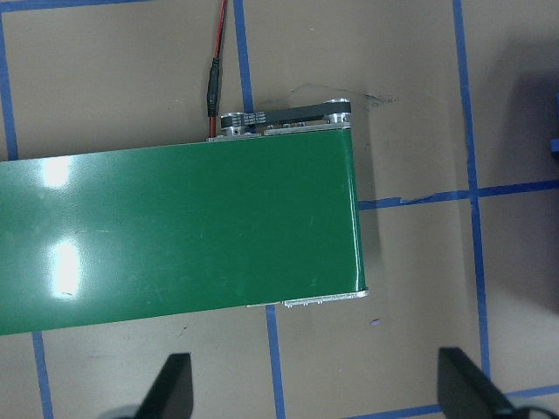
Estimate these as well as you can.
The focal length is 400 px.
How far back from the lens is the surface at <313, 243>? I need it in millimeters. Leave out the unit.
364
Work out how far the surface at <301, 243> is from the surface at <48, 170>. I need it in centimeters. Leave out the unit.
22.8
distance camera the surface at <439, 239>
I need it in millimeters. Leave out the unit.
444
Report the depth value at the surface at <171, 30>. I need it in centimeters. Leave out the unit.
41.2
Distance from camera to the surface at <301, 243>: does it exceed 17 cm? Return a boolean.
true
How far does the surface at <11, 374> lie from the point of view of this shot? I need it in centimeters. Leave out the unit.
41.5
